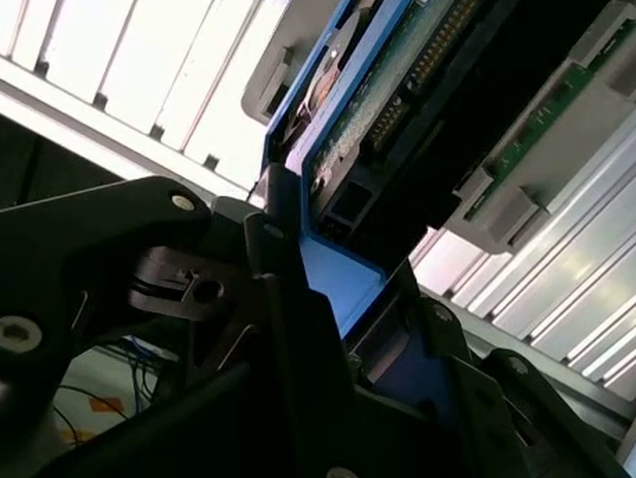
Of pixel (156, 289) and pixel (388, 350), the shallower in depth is pixel (156, 289).
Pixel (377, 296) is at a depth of 137 mm.
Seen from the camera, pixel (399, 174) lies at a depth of 126 mm.
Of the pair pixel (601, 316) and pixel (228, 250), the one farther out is pixel (601, 316).
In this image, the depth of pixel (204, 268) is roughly 108 mm.
